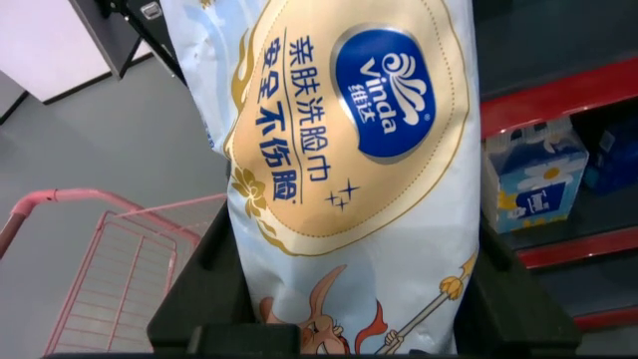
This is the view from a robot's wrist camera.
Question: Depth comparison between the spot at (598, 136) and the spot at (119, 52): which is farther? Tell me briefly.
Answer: It would be the spot at (119, 52).

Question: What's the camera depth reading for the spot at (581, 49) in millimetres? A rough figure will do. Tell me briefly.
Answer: 341 mm, roughly.

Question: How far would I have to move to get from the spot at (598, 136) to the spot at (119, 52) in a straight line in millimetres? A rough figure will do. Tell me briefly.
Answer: I'd say 1037 mm.

